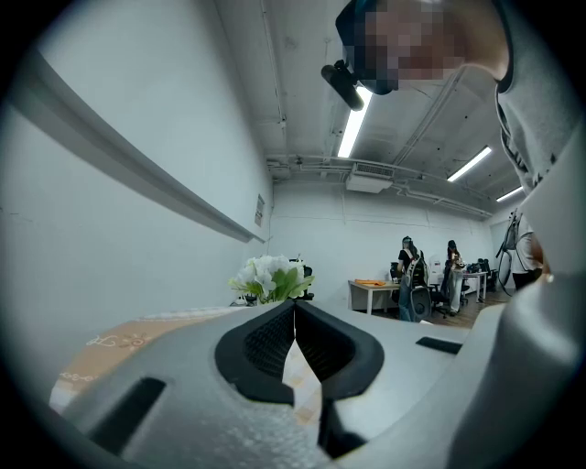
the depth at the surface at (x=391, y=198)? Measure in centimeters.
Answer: About 310.1 centimeters.
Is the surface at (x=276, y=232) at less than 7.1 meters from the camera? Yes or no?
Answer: Yes.
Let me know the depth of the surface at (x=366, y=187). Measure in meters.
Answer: About 2.846 meters.
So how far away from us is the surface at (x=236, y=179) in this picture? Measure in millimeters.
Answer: About 1555 millimeters.
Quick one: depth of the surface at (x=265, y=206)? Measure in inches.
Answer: About 110.4 inches.
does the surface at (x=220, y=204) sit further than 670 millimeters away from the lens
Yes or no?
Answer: Yes.
